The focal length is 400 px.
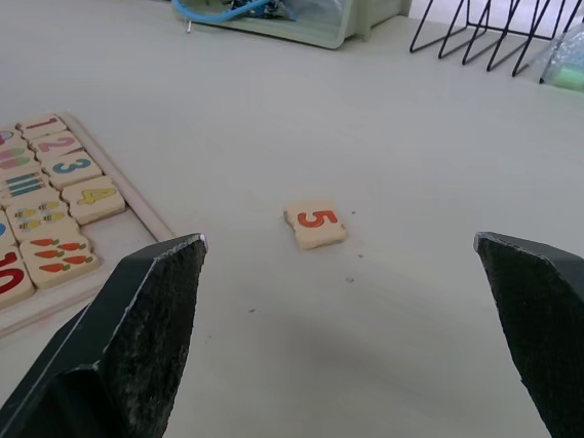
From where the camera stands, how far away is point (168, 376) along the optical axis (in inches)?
3.03

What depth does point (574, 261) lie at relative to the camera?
73 millimetres

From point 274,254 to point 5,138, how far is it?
219 millimetres

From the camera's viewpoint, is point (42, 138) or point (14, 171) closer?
point (14, 171)

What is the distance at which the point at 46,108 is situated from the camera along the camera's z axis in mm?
333

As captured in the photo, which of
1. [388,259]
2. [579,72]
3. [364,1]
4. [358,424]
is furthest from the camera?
[364,1]

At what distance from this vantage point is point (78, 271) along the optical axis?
0.188m

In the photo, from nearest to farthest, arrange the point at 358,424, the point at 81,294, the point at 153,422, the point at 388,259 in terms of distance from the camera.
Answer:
the point at 153,422 < the point at 358,424 < the point at 81,294 < the point at 388,259

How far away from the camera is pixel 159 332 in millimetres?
73

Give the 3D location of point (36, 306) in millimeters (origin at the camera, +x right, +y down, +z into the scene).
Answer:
(-109, 37, 173)

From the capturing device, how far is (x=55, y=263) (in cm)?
18.9

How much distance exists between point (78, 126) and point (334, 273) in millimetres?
232

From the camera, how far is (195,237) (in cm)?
9.9

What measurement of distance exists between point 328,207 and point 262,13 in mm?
415

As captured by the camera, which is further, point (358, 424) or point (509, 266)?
point (358, 424)

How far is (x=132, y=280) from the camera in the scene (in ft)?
0.229

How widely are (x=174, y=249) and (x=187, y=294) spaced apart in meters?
0.012

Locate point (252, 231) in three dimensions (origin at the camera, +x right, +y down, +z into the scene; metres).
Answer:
(-0.021, 0.007, 0.218)

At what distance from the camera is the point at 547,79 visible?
0.415 meters

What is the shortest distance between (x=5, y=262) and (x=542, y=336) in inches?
8.42

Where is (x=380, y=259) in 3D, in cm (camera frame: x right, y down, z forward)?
(4.5, 2.0, 20.3)

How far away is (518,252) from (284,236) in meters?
0.143

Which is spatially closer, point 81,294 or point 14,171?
point 81,294
